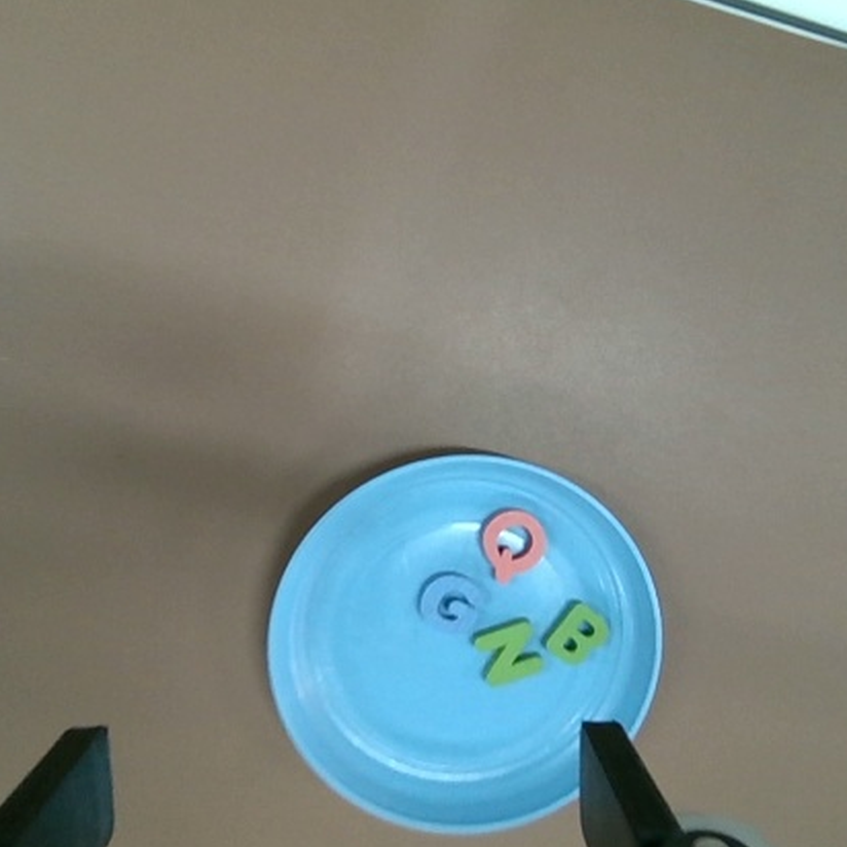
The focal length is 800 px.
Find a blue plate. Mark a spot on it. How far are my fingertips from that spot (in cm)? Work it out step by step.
Where the fingertips would meet: pixel (345, 737), depth ~ 16.4 cm
Blue plate: pixel (395, 712), depth ~ 41.9 cm
Ahead = object depth - fingertip depth = 41.9 - 16.4 = 25.5 cm
Right of the fingertips ~ 1.0 cm
Down from the fingertips ~ 8.0 cm
Distance = sqrt(ahead**2 + right**2 + down**2) = sqrt(25.5**2 + 1.0**2 + 8.0**2) = 26.7 cm
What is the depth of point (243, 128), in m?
0.390
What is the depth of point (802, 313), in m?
0.409
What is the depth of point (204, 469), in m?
0.409
